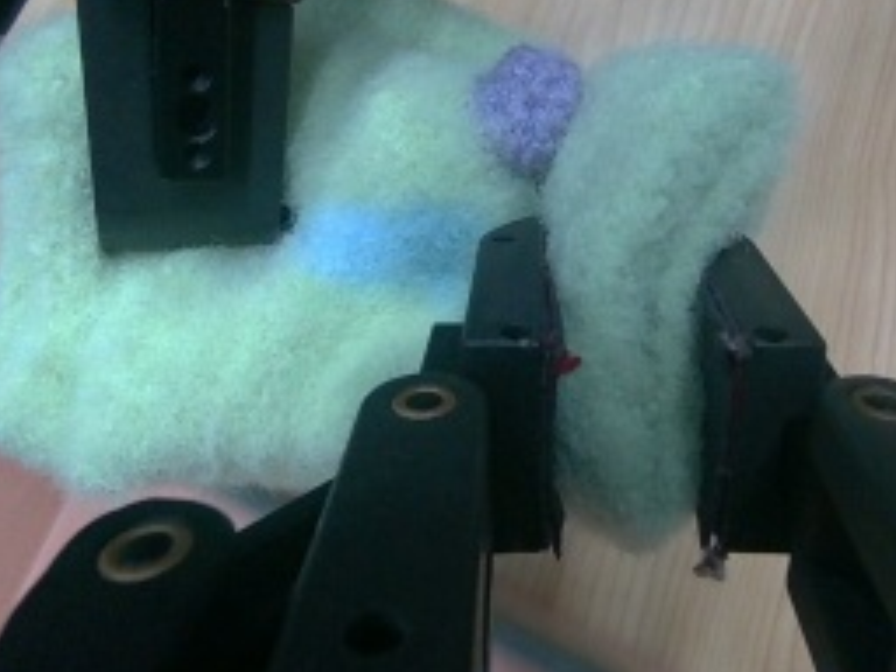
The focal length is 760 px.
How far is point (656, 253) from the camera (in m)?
0.08
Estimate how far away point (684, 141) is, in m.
0.09
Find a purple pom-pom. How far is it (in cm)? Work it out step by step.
Pixel: (530, 89)
Opposite edges: (498, 154), (548, 54)
Apparent size = sqrt((548 - 498)^2 + (154 - 54)^2) = 112 px
Real size ≈ 1.5 cm
Distance from the camera = focal length * real size / apparent size = 760 * 1.5 / 112 = 10.2 cm
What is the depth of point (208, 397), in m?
0.09
